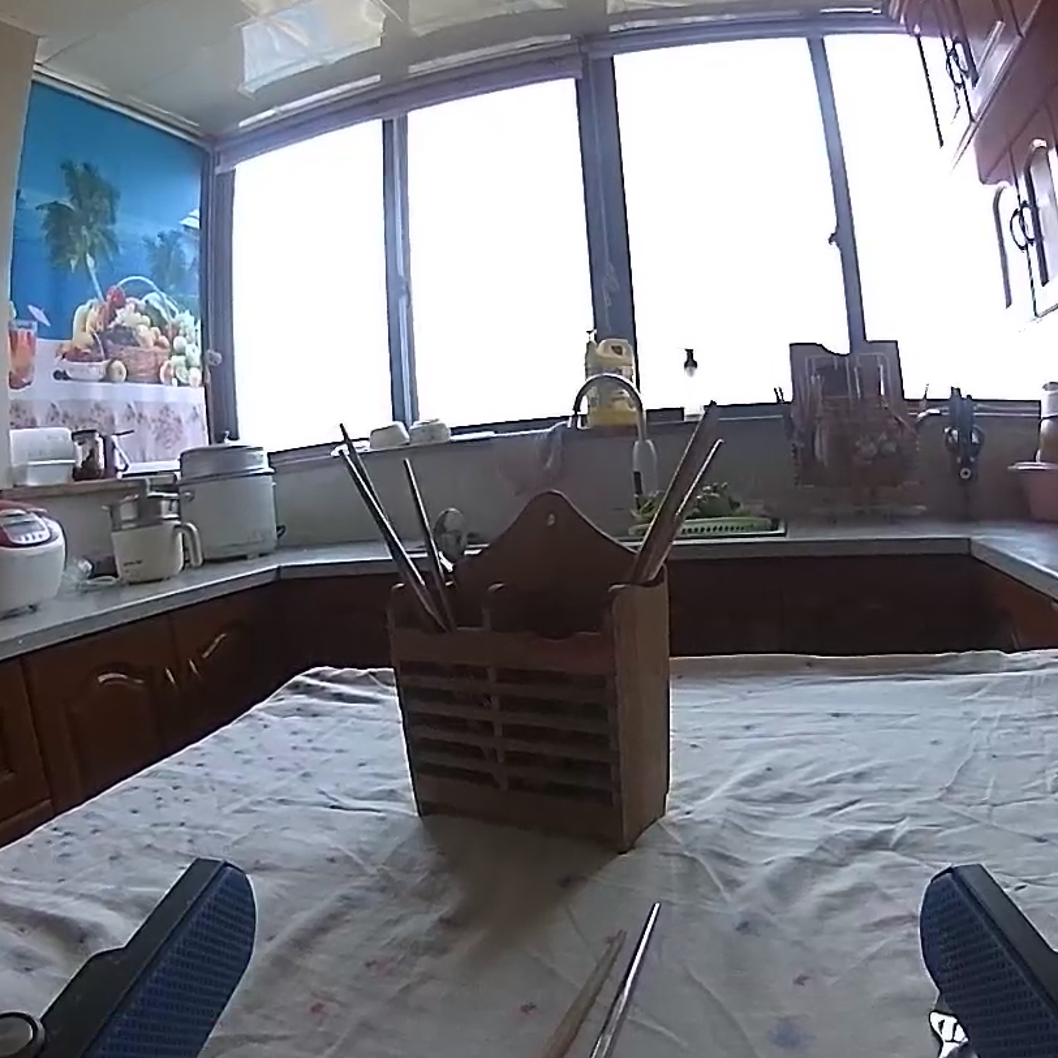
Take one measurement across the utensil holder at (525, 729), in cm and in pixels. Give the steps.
Actual size ≈ 15.4 cm
Edges: (401, 722), (667, 710)
Apparent size = √((667 − 401)² + (722 − 710)²) = 266 px
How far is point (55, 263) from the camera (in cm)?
164.2
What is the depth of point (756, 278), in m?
2.000
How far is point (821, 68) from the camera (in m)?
1.806
